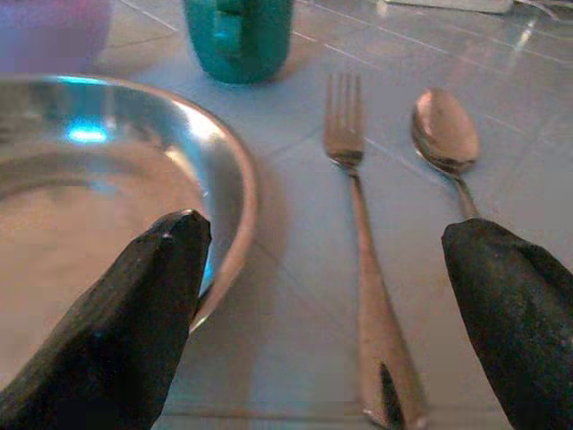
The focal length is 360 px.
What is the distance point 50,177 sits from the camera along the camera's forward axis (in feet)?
0.537

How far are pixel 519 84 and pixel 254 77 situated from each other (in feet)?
0.767

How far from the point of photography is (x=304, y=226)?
15.8 centimetres

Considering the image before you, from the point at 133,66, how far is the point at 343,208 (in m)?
0.203

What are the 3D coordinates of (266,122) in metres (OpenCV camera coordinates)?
(-0.013, -0.053, 0.224)

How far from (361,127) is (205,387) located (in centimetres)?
17.3

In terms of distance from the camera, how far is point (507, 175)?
0.671 feet

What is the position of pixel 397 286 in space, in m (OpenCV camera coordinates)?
(0.042, 0.029, 0.138)

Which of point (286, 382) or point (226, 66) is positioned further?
point (226, 66)

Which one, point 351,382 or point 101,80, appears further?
point 101,80

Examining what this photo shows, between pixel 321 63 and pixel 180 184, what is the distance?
0.649 feet

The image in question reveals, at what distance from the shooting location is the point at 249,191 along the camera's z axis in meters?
0.140

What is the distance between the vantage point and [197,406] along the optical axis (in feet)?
0.331

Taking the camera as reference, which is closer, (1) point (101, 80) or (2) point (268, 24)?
(1) point (101, 80)

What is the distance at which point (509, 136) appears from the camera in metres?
0.240

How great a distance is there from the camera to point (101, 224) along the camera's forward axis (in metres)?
0.148

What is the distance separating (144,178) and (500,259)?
145 millimetres

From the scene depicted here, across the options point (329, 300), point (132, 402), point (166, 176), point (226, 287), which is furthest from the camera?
point (166, 176)

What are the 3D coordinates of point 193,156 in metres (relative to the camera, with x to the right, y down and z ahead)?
(-0.044, -0.025, 0.172)

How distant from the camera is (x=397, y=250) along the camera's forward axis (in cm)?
15.2

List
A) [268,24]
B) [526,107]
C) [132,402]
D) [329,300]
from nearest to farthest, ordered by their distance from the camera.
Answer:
[132,402] → [329,300] → [268,24] → [526,107]

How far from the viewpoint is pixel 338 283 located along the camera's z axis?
0.450 ft
